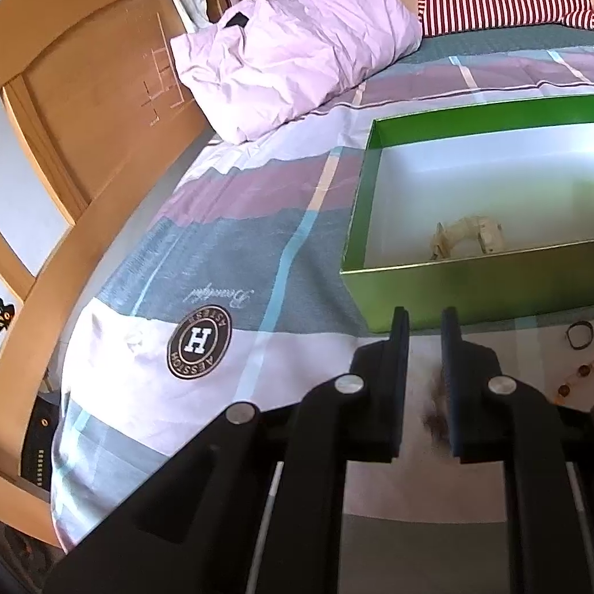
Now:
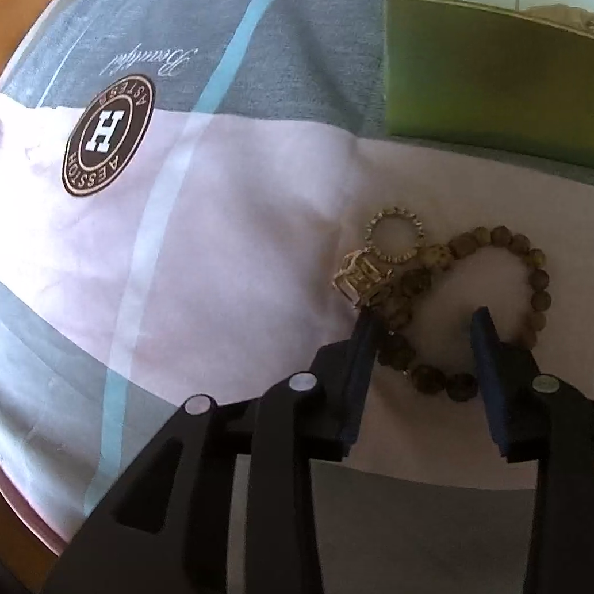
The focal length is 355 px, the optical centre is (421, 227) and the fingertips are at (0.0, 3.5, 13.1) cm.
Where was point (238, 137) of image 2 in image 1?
[289, 344]
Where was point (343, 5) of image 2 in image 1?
[337, 254]
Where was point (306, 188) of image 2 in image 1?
[332, 368]
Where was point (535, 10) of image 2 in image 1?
[447, 231]
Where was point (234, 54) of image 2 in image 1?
[278, 294]
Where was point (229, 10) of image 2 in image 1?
[268, 262]
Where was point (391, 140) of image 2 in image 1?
[375, 336]
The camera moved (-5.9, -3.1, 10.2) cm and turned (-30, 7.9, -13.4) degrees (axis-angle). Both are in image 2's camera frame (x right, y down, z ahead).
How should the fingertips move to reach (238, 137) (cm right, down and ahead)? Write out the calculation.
Same point in image 1: (289, 344)
Lens distortion: too large to triangulate
Depth ≈ 14.0 cm
Right of the camera ≈ -8.2 cm
Down from the camera ≈ -4.0 cm
From the fingertips = (right, down, depth) - fingertips = (-8.2, -4.0, 14.0) - (0.0, 3.5, 13.1) = (-8.2, -7.5, 0.9) cm
Between the fingers? no
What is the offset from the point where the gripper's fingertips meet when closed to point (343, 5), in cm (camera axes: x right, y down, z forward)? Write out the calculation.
Same point in image 1: (337, 254)
Lens distortion: too large to triangulate
Depth ≈ 17.0 cm
Right of the camera ≈ -4.5 cm
Down from the camera ≈ -12.7 cm
From the fingertips = (right, down, depth) - fingertips = (-4.5, -12.7, 17.0) - (0.0, 3.5, 13.1) = (-4.5, -16.2, 3.9) cm
Between the fingers? no
